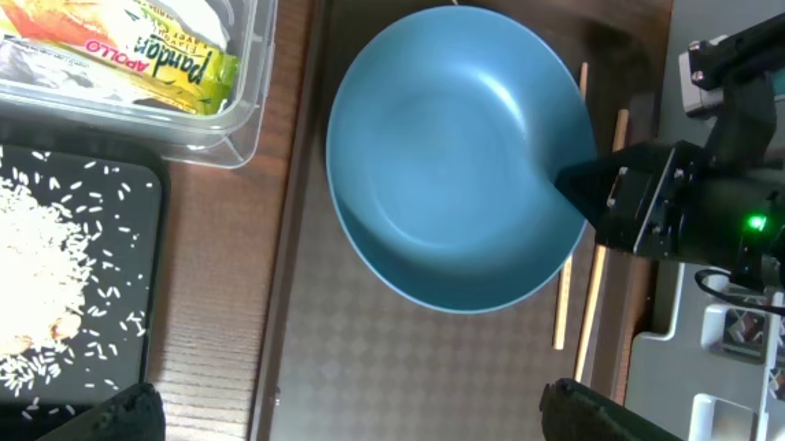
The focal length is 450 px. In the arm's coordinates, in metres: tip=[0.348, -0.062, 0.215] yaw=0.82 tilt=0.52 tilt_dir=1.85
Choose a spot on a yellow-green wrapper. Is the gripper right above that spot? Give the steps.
Yellow-green wrapper: pixel (169, 55)
Where the gripper would land: (256, 291)
Offset right in the picture ≈ -0.055 m
Offset up in the picture ≈ 0.146 m
Picture right, in the arm's axes = (cos(yaw), sin(yaw)) = (cos(0.82), sin(0.82)) = (0.682, 0.731)
Picture up, in the arm's axes = (-sin(yaw), cos(yaw)) = (-0.731, 0.682)
Move = offset right · picture right + offset up · picture up = -0.055 · (0.682, 0.731) + 0.146 · (-0.731, 0.682) = (-0.144, 0.059) m
New position = tip + move = (0.348, -0.062) + (-0.144, 0.059) = (0.204, -0.003) m
Distance to move = √((-0.144)² + 0.059²) = 0.156 m
Lined up (within 0.02 m)? 0.156 ≥ 0.02, so no
